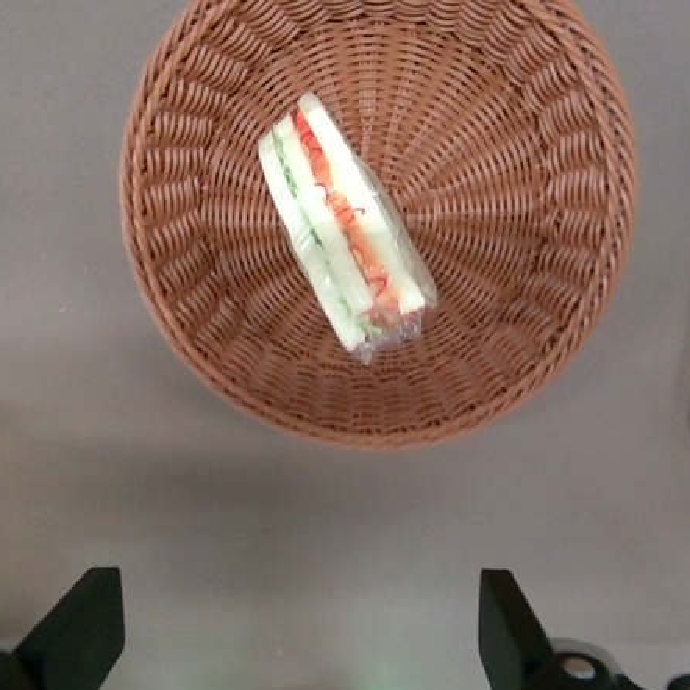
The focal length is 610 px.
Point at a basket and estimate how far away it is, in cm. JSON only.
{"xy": [208, 334], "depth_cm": 39.3}
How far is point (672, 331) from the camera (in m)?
0.42
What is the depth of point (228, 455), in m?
0.48
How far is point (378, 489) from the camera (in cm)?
48.3
